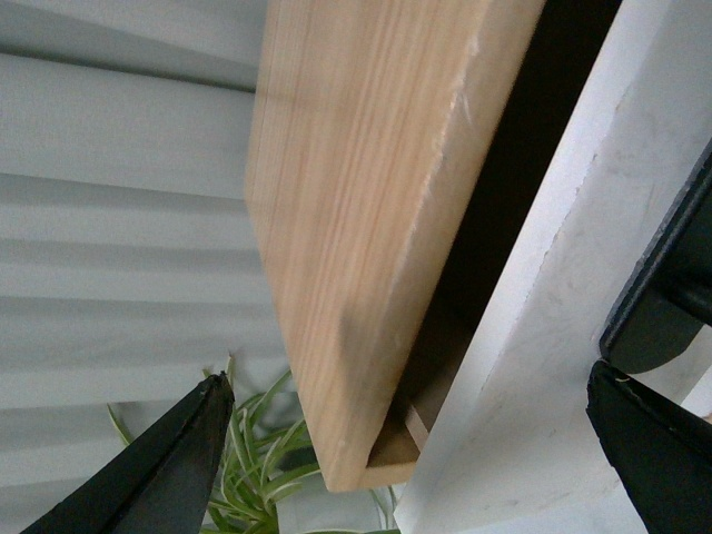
Could you estimate how far the case at (368, 221) is from the fingertips of the gripper? Answer: 4.2 cm
